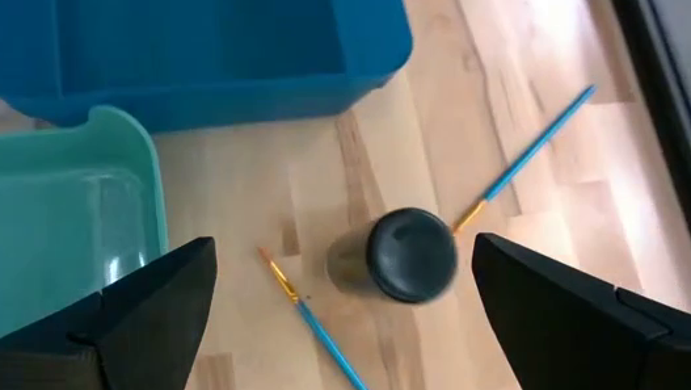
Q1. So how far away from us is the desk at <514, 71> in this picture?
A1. ~0.304 metres

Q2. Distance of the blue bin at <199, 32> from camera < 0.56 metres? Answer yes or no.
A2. yes

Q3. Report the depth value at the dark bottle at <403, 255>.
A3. ~0.149 metres

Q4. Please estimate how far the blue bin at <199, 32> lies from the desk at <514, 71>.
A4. ~0.212 metres

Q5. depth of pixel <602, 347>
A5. ~0.070 metres

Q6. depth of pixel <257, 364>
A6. ~0.222 metres

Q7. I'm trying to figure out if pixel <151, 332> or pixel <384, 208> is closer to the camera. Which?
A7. pixel <151, 332>

